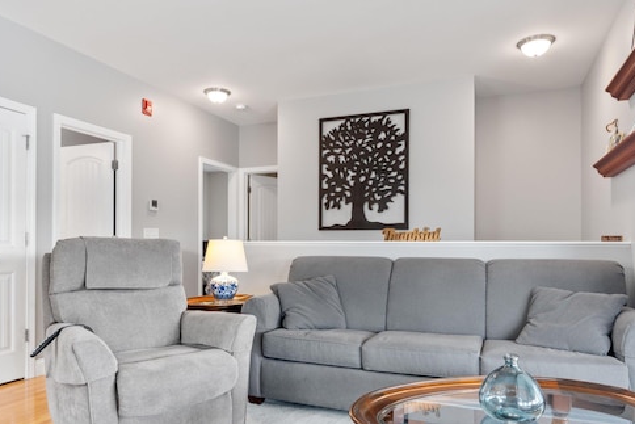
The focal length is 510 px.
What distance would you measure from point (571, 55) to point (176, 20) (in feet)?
10.6

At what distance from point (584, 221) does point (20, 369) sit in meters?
5.04

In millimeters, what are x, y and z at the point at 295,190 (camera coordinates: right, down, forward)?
(-237, -222, 5515)

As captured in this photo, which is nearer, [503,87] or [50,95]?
[50,95]

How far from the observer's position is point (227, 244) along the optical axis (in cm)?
393

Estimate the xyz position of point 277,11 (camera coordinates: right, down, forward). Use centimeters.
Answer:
(-28, -137, 355)

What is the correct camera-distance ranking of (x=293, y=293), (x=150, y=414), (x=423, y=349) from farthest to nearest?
(x=293, y=293)
(x=423, y=349)
(x=150, y=414)

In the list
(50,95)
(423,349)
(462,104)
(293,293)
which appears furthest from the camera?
(462,104)

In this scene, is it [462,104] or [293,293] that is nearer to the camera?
[293,293]

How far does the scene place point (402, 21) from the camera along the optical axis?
3740mm

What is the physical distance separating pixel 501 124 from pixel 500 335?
306 cm

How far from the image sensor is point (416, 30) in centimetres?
390

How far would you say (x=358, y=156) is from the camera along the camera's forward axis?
523 centimetres

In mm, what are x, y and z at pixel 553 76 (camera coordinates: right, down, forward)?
(2217, -1267, 4924)

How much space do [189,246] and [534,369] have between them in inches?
151

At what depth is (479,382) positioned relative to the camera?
1.80 metres

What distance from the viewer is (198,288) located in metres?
5.58

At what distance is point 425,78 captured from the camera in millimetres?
4907

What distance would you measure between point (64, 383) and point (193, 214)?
3.51 metres

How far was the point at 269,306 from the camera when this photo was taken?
3.18 metres

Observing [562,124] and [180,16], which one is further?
[562,124]

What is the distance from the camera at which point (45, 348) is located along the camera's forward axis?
2203mm

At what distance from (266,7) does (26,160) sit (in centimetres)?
205
